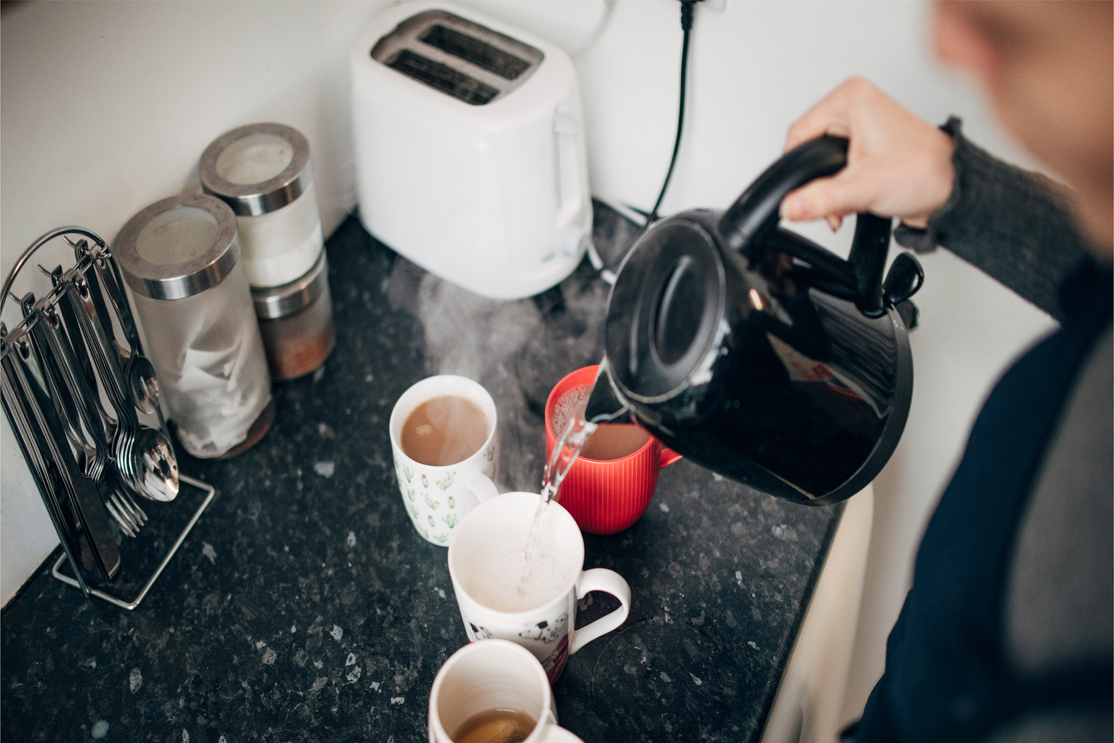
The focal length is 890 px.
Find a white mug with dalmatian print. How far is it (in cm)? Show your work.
Position in the image: (551, 613)
Edge pixels: (469, 513), (589, 640)
Apparent span = √((589 - 469)² + (640 - 513)²) = 175 px
Actual span ≈ 11.8 cm
Depth = focal length · actual span / apparent span = 890 · 11.8 / 175 = 60.0 cm
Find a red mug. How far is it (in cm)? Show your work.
Position in the image: (606, 479)
Edge pixels: (561, 380), (628, 525)
Apparent span = √((628 - 561)² + (525 - 380)²) = 160 px
Actual span ≈ 11.8 cm
Depth = focal length · actual span / apparent span = 890 · 11.8 / 160 = 65.6 cm
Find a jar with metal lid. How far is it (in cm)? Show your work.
Position in the image: (197, 321)
Edge pixels: (166, 199), (233, 455)
Apparent span = √((233 - 166)² + (455 - 199)²) = 265 px
Actual span ≈ 19.8 cm
Depth = focal length · actual span / apparent span = 890 · 19.8 / 265 = 66.5 cm
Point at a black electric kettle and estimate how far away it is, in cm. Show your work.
Position in the image: (765, 340)
Edge pixels: (648, 230), (885, 461)
Apparent span = √((885 - 648)² + (461 - 230)²) = 331 px
Actual span ≈ 18.3 cm
Depth = focal length · actual span / apparent span = 890 · 18.3 / 331 = 49.2 cm
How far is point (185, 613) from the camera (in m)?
0.664
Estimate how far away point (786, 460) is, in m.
0.518
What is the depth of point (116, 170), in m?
0.638
